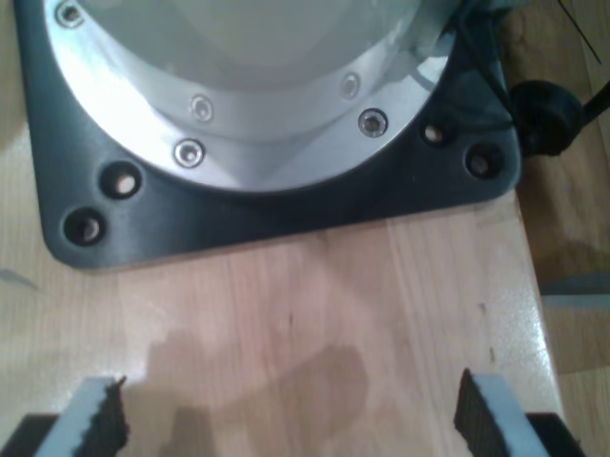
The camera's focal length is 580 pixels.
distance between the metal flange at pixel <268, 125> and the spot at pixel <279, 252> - 0.067 metres.
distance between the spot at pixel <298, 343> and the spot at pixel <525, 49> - 0.997 metres.
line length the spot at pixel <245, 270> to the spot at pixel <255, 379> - 0.033 metres.
